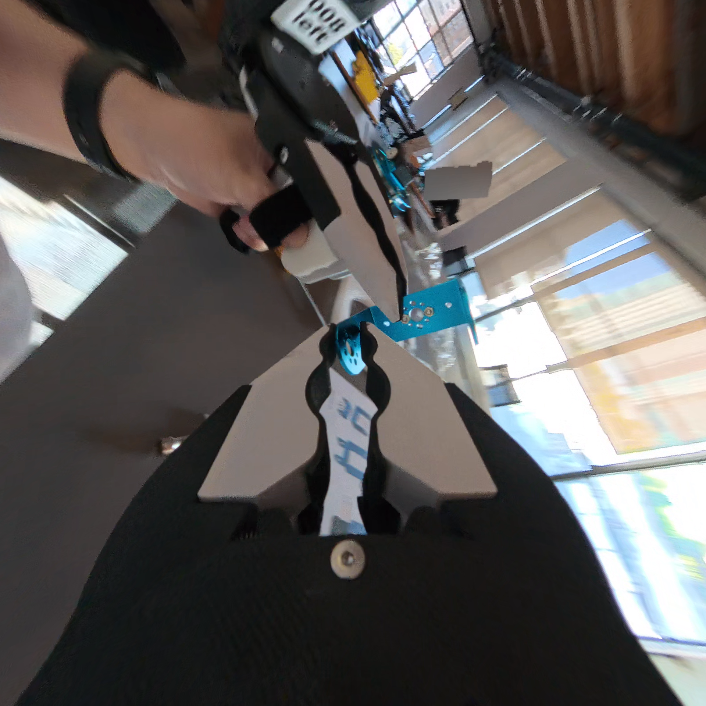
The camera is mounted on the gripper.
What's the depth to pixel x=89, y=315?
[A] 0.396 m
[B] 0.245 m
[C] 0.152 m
[C]
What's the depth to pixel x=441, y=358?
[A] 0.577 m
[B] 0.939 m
[A]
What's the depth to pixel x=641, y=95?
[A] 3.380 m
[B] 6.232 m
[A]
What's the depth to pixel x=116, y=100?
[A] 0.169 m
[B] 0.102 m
[A]
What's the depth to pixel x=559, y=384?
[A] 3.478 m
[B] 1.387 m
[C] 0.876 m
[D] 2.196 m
[A]
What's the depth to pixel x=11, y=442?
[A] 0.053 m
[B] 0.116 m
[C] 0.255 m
[B]
